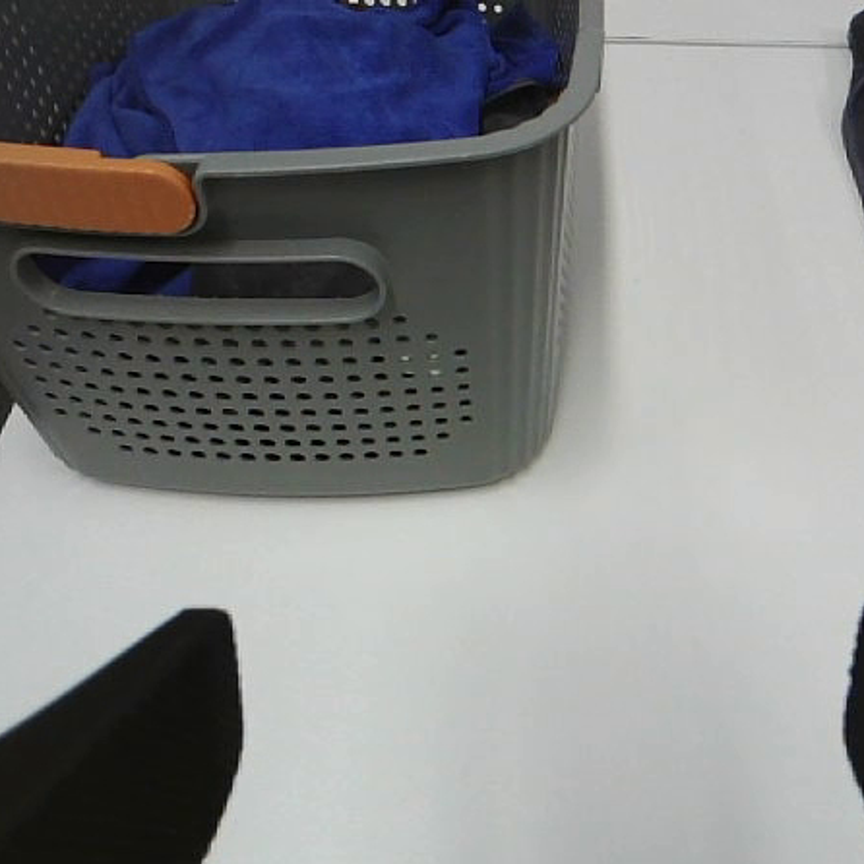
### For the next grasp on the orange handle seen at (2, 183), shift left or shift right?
Left.

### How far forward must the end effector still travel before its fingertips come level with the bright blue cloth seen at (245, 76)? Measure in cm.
Something like 39.5 centimeters.

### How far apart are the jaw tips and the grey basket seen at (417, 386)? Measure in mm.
approx 258 millimeters

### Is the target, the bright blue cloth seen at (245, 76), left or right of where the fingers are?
Left for the bright blue cloth seen at (245, 76).

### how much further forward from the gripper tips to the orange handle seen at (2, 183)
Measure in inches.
7.4 inches in the pointing direction.

